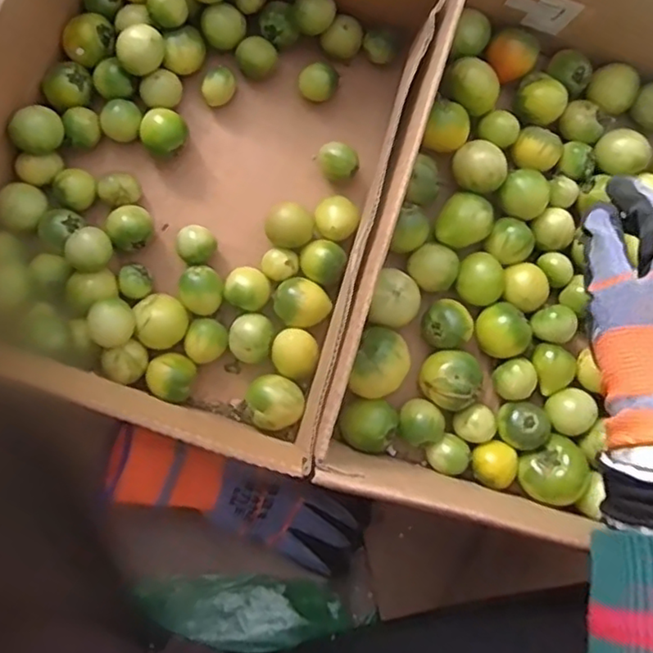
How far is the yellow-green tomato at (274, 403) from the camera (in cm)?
46.8
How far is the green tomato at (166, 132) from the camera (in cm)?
49.1
